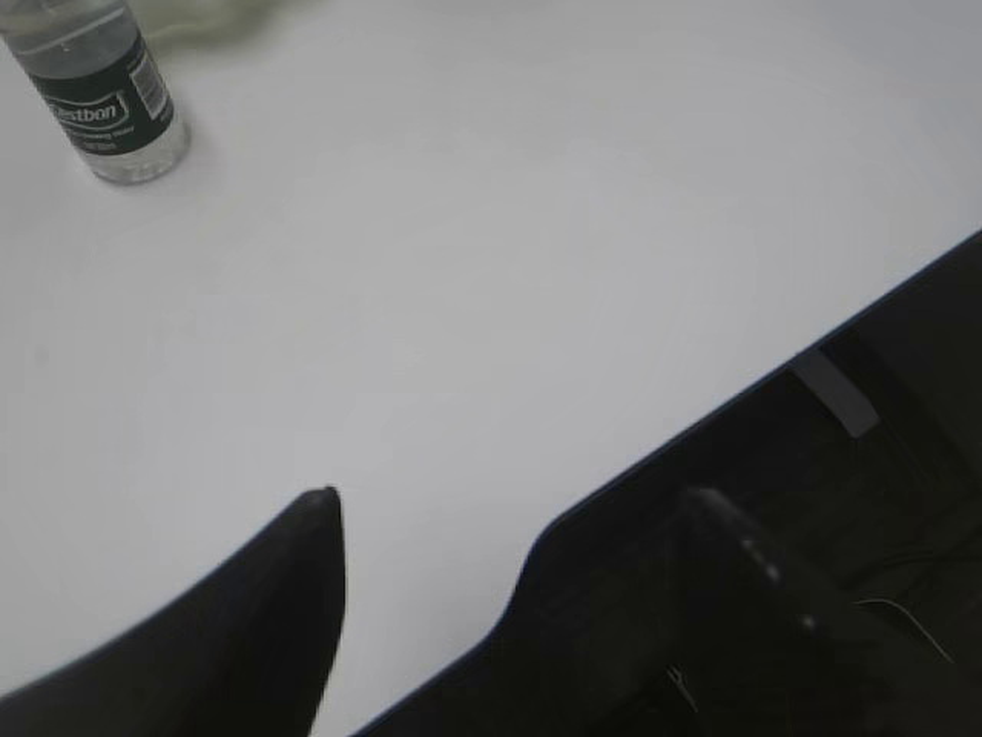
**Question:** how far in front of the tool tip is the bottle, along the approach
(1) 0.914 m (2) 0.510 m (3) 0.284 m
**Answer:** 3

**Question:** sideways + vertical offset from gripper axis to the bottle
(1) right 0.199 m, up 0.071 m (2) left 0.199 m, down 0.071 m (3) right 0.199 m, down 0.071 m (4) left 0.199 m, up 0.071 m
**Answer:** 4

